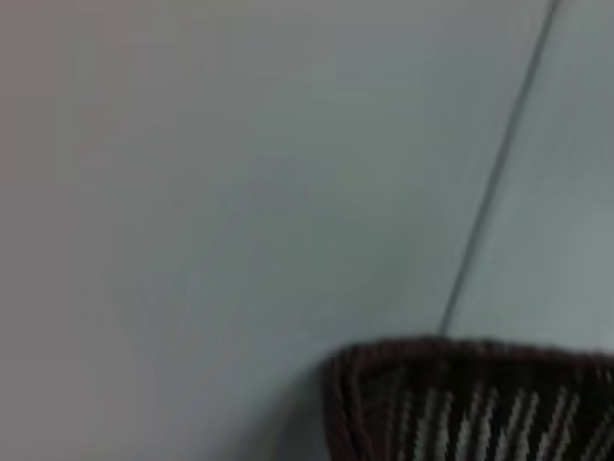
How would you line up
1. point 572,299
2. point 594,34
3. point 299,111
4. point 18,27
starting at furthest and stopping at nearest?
point 572,299, point 594,34, point 299,111, point 18,27

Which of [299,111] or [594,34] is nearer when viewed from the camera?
[299,111]

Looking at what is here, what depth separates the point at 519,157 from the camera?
45.7cm

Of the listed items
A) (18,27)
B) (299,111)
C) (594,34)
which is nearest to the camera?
(18,27)

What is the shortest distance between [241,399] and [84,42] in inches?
8.38

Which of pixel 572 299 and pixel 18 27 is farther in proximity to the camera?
pixel 572 299

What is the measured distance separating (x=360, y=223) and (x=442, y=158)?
0.06 m

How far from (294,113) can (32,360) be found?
0.440 ft

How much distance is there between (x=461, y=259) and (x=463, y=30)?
0.16 meters

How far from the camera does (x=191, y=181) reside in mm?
305

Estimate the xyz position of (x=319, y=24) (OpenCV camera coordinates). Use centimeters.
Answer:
(0.5, -7.5, 30.3)

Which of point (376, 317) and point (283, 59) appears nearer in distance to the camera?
point (283, 59)

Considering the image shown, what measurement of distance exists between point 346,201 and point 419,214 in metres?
0.06

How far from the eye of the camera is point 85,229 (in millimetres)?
285

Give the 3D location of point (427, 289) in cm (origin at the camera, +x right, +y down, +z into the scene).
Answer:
(7.0, 3.4, 47.3)

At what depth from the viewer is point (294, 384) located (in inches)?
16.87

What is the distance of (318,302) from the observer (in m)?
0.40

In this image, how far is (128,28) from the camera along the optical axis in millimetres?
253

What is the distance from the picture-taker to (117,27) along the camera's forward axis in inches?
9.85

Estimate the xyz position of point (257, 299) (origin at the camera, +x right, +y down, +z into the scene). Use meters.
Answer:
(-0.022, 0.032, 0.371)

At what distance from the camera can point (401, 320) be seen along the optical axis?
470mm

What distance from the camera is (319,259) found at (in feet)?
1.26

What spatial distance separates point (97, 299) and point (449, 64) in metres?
0.18
